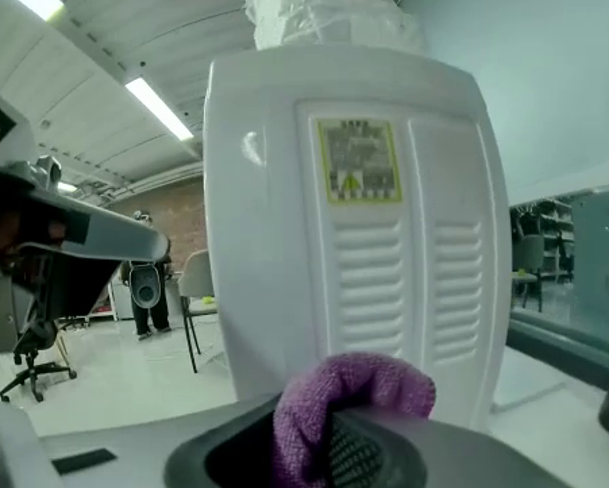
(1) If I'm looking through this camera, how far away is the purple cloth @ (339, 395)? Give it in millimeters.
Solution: It's roughly 70 millimetres from the lens.
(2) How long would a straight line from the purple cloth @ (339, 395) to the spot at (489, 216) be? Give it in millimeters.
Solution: They're about 198 millimetres apart.
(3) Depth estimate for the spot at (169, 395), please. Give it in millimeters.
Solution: Approximately 851 millimetres.
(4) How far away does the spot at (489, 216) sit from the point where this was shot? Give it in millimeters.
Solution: 152 millimetres or so.
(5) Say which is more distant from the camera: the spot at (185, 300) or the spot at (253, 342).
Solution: The more distant is the spot at (185, 300).
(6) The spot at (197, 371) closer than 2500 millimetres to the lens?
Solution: yes
